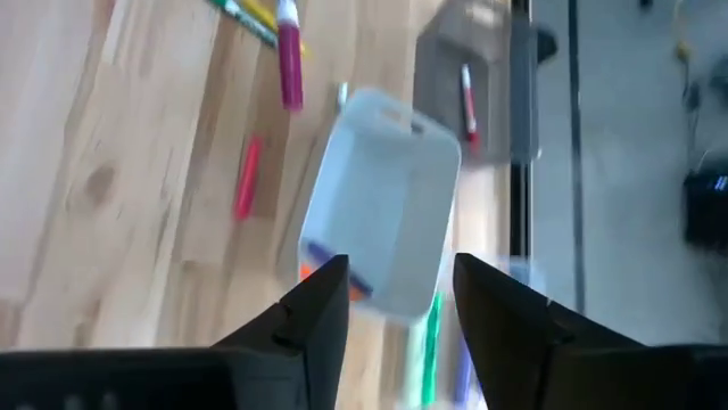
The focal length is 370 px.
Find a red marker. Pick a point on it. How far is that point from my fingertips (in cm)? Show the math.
Where the fingertips would meet: pixel (407, 268), depth ≈ 10.9 cm
Red marker: pixel (248, 166), depth ≈ 36.6 cm
Forward = object depth - fingertip depth = 36.6 - 10.9 = 25.7 cm
Right of the fingertips ≈ -13.3 cm
Down from the fingertips ≈ -5.7 cm
Distance = sqrt(forward^2 + right^2 + down^2) = sqrt(25.7^2 + (-13.3)^2 + (-5.7)^2) = 29.5 cm
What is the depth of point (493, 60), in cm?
53.2
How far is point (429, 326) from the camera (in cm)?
41.2
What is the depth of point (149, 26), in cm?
34.9
